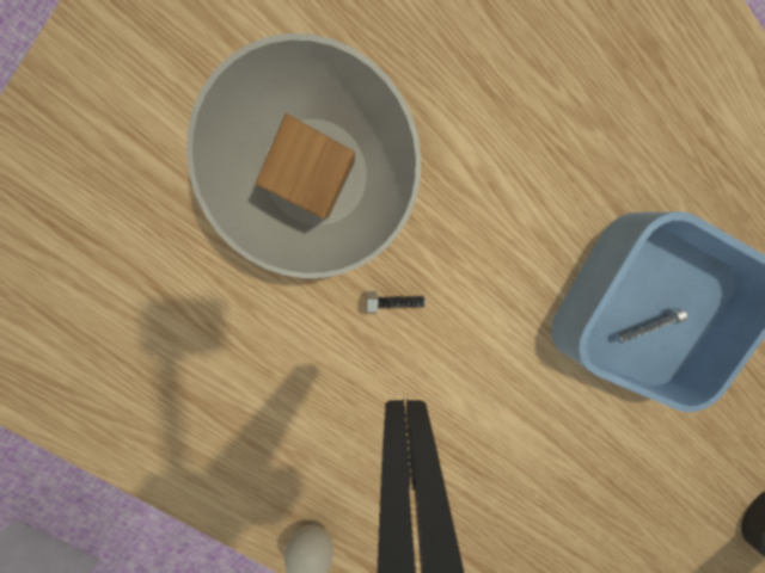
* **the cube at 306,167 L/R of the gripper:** Left.
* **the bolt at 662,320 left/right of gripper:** Right.
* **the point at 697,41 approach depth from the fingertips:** 20cm.
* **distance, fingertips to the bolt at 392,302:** 11cm.
